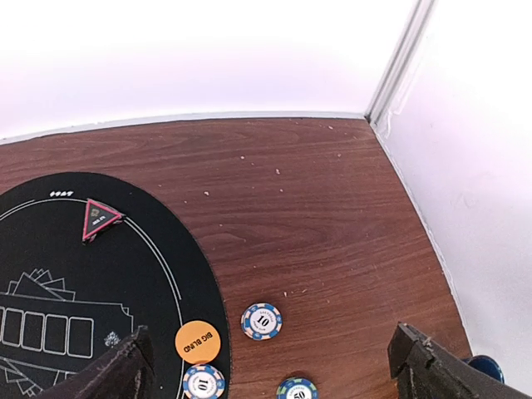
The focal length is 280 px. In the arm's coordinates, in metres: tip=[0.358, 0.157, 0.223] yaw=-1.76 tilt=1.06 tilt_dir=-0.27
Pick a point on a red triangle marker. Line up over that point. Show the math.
Red triangle marker: at (100, 216)
Going straight down, the gripper lands at: (247, 368)
Error right in the picture ≈ -0.199 m
Error up in the picture ≈ 0.163 m
Picture right, in the arm's axes = (cos(yaw), sin(yaw)) = (cos(-1.76), sin(-1.76)) = (-0.188, -0.982)
Picture up, in the arm's axes = (-sin(yaw), cos(yaw)) = (0.982, -0.188)
Move = error right × picture right + error up × picture up = -0.199 × (-0.188, -0.982) + 0.163 × (0.982, -0.188) = (0.197, 0.165) m
Target = tip + move = (0.358, 0.157) + (0.197, 0.165) = (0.555, 0.322) m
Length of the move = √(0.197² + 0.165²) = 0.257 m
Lined up before the move (within 0.02 m)? 0.257 ≥ 0.02, so no
